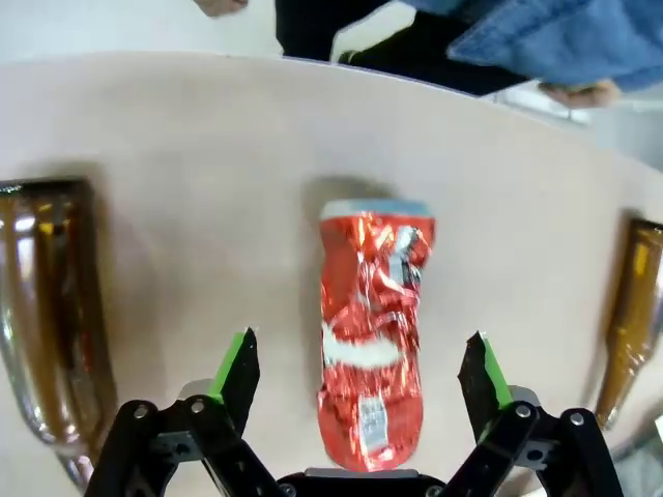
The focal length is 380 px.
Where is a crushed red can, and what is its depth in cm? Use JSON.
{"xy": [376, 240], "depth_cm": 13.4}
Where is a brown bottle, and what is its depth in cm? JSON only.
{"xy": [54, 349], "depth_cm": 11.7}
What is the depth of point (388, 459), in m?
0.163
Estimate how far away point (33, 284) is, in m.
0.107
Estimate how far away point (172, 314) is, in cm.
17.0
